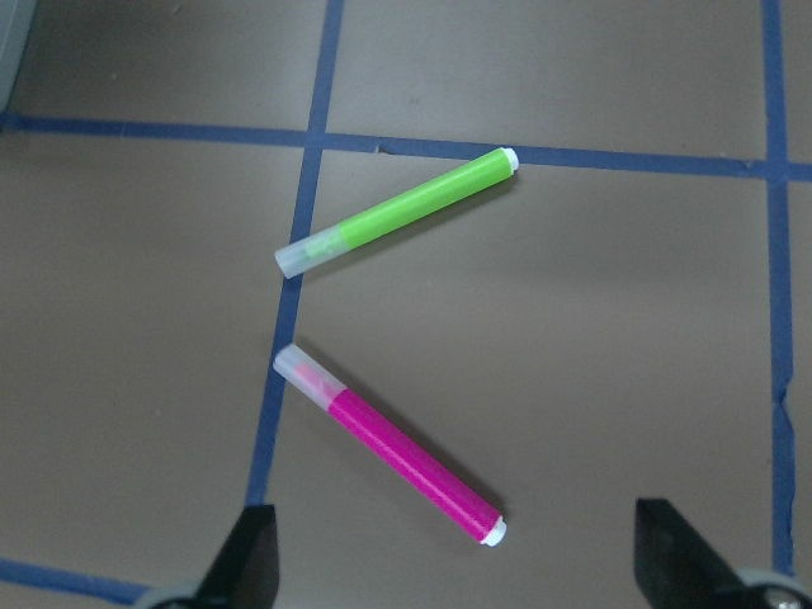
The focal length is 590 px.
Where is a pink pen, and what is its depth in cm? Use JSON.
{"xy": [463, 506], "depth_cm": 26.2}
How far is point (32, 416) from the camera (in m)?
0.301
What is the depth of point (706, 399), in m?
0.276
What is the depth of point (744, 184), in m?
0.299
